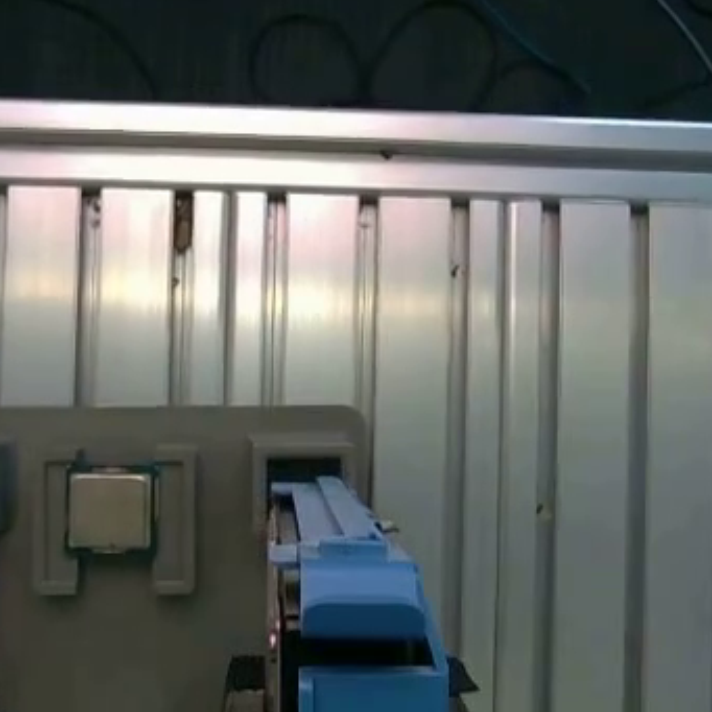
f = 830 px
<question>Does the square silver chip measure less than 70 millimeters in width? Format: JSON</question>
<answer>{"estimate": true}</answer>
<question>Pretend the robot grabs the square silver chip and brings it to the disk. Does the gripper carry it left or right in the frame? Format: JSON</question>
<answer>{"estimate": "right"}</answer>
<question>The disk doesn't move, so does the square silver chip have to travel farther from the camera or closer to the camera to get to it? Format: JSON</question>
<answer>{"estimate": "closer"}</answer>
